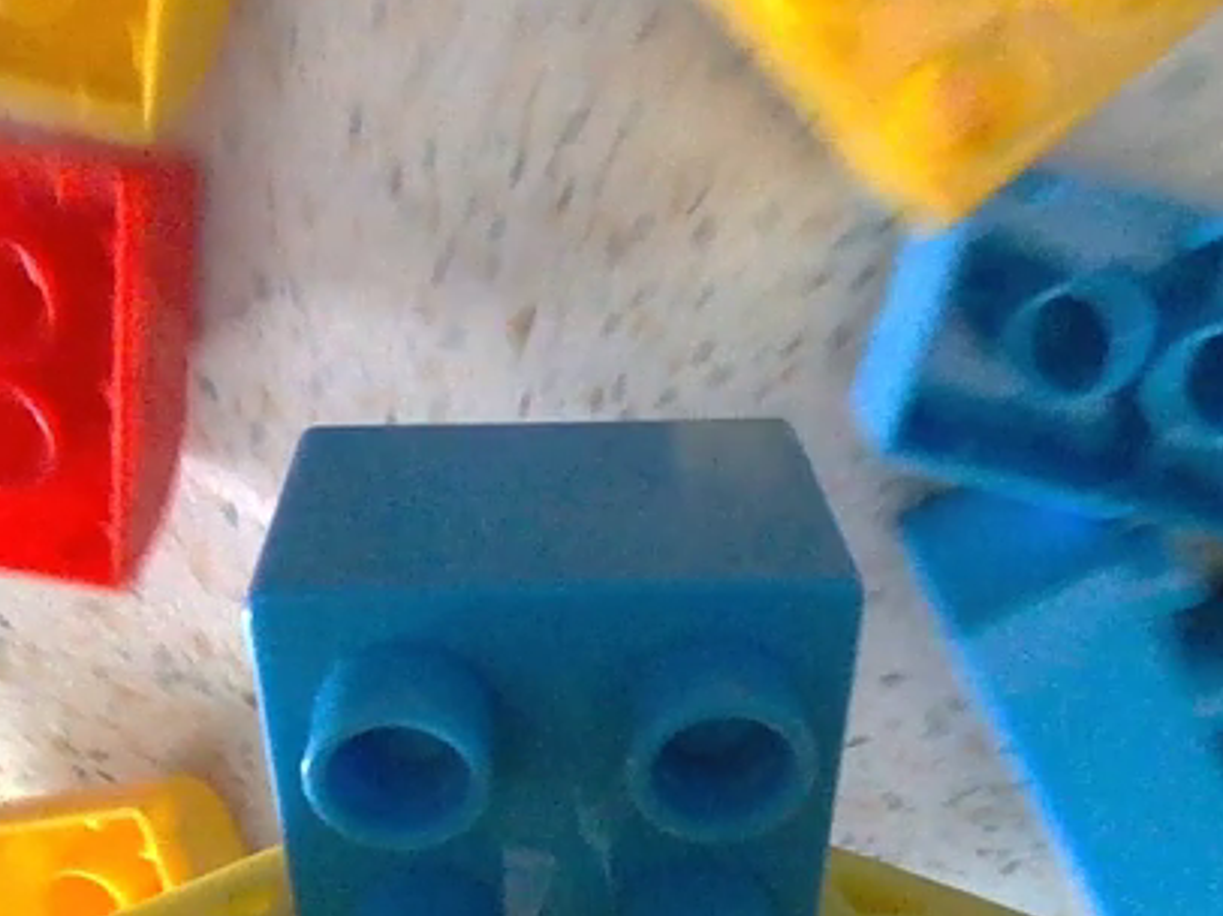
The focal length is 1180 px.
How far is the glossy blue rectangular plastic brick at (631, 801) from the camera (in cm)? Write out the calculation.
True size ≈ 3.1 cm
Edges: (281, 801), (829, 801)
Size in pixels = 829 - 281 = 548 px
Distance from the camera = focal length · true size / size in pixels = 1180 · 3.1 / 548 = 6.7 cm
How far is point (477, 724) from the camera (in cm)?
6.3
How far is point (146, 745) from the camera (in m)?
0.171
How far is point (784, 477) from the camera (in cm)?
7.2
